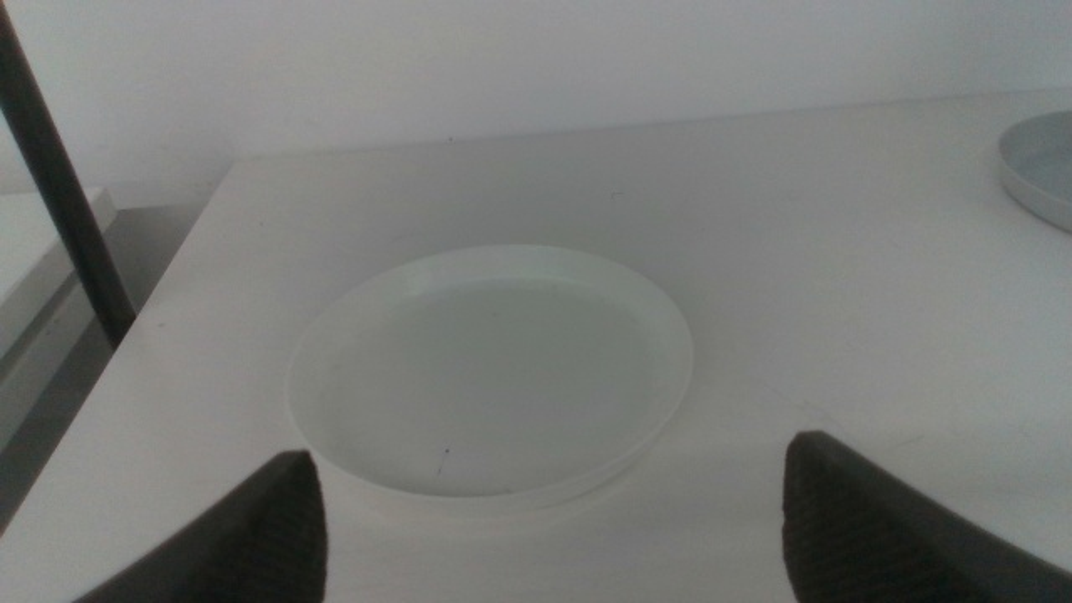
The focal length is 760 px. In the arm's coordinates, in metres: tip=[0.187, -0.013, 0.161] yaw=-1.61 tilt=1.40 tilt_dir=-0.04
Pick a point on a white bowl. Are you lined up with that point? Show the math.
White bowl: at (489, 369)
Going straight down, the gripper lands: below the picture
Error right in the picture ≈ -0.031 m
Error up in the picture ≈ 0.211 m
Picture right, in the arm's axes = (cos(yaw), sin(yaw)) = (cos(-1.61), sin(-1.61)) = (-0.039, -0.999)
Picture up, in the arm's axes = (-sin(yaw), cos(yaw)) = (0.999, -0.039)
Move = error right × picture right + error up × picture up = -0.031 × (-0.039, -0.999) + 0.211 × (0.999, -0.039) = (0.212, 0.023) m
Target = tip + move = (0.187, -0.013) + (0.212, 0.023) = (0.399, 0.010) m
Distance to move = √(0.212² + 0.023²) = 0.213 m
Lined up (within 0.02 m)? 0.213 ≥ 0.02, so no
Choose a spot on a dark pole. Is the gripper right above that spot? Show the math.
Dark pole: at (66, 175)
Going straight down, the gripper lands: below the picture
Error right in the picture ≈ -0.242 m
Error up in the picture ≈ 0.283 m
Picture right, in the arm's axes = (cos(yaw), sin(yaw)) = (cos(-1.61), sin(-1.61)) = (-0.039, -0.999)
Picture up, in the arm's axes = (-sin(yaw), cos(yaw)) = (0.999, -0.039)
Move = error right × picture right + error up × picture up = -0.242 × (-0.039, -0.999) + 0.283 × (0.999, -0.039) = (0.292, 0.231) m
Target = tip + move = (0.187, -0.013) + (0.292, 0.231) = (0.479, 0.218) m
Distance to move = √(0.292² + 0.231²) = 0.372 m
Lined up (within 0.02 m)? 0.372 ≥ 0.02, so no
